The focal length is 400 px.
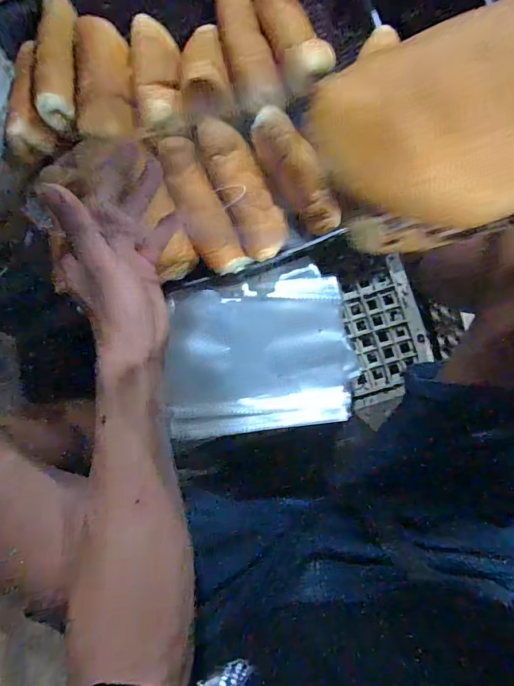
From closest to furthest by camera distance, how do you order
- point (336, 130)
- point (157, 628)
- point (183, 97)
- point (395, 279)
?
point (336, 130) → point (157, 628) → point (183, 97) → point (395, 279)

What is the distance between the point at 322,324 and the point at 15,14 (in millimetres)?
615

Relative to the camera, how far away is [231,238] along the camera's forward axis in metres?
0.449

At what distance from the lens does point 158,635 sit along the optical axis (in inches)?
9.93

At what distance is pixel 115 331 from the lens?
27.3 centimetres

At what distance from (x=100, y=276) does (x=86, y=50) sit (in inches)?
13.21

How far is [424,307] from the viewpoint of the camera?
522mm

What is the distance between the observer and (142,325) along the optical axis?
0.285m

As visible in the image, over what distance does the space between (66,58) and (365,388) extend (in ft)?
1.633

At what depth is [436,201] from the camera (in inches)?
6.80

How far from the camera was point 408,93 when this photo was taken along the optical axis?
159 mm

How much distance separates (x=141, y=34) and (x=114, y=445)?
1.489ft

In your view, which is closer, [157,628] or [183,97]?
[157,628]

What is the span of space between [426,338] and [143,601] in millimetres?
427

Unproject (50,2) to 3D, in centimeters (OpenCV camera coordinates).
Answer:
(-21.6, -35.5, 42.7)

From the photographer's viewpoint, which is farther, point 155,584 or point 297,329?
point 297,329

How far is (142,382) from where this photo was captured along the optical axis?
28.7 centimetres

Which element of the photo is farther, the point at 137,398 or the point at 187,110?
the point at 187,110

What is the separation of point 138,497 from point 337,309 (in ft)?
0.980

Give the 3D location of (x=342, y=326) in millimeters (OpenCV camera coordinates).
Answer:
(100, -19, 468)

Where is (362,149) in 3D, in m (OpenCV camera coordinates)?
(0.044, -0.080, 0.170)

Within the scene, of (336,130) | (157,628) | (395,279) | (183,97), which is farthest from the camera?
(395,279)

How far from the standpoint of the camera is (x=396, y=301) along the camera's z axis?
1.714 feet
